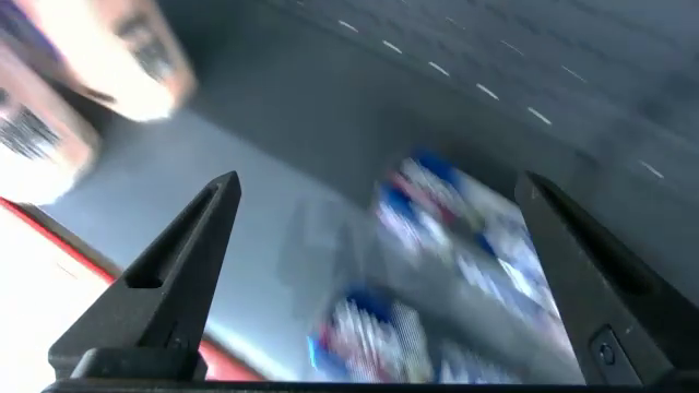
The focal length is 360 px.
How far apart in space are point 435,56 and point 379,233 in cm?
17.7

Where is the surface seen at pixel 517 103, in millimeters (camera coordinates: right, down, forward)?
(155, -86, 330)

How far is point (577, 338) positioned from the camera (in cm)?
9.3

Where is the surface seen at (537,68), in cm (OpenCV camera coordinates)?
(15.7, -10.6, 29.6)

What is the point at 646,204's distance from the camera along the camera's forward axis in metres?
0.31

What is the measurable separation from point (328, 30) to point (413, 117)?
132mm

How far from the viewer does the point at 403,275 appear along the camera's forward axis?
0.28 meters

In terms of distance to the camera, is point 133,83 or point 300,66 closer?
point 133,83

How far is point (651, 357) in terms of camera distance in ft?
0.22

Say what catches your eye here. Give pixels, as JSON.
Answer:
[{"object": "blurred toothpaste boxes", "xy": [459, 262]}]

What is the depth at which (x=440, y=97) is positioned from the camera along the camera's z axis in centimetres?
34.9

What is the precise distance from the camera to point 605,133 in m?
0.31

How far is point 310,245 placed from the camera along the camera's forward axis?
0.905 feet

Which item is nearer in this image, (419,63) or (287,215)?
(287,215)

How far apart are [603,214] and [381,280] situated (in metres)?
0.20

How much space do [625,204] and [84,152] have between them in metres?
0.45

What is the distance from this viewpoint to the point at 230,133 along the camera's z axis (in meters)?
0.32

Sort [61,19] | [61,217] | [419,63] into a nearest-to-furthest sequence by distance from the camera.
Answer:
[61,19], [61,217], [419,63]
